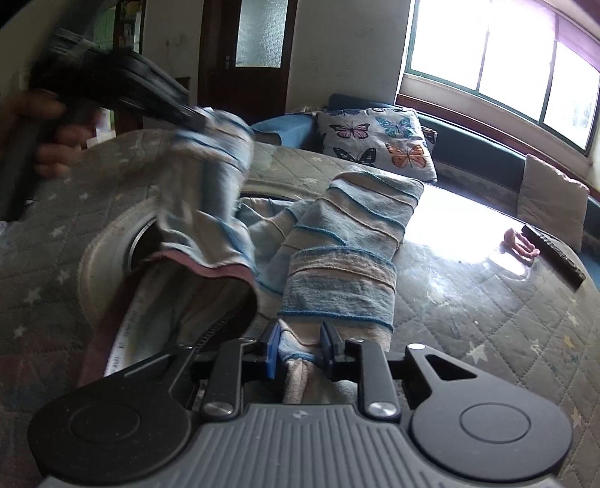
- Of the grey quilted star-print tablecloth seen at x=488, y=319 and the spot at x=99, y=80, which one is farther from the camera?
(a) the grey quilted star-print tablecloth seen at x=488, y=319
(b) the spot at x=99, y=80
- a
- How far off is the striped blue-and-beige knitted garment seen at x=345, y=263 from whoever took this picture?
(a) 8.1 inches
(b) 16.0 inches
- a
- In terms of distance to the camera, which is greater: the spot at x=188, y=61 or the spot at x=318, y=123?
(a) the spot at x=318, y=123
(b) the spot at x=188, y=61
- b
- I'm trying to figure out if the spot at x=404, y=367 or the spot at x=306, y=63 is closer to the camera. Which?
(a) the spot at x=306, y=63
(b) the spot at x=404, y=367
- b
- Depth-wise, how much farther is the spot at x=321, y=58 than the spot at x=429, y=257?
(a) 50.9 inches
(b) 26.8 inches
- a
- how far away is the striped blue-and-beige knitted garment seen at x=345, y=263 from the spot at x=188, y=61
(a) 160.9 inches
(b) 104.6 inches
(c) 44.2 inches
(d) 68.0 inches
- b
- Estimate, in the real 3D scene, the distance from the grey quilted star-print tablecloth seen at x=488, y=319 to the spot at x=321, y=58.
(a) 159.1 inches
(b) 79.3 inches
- b
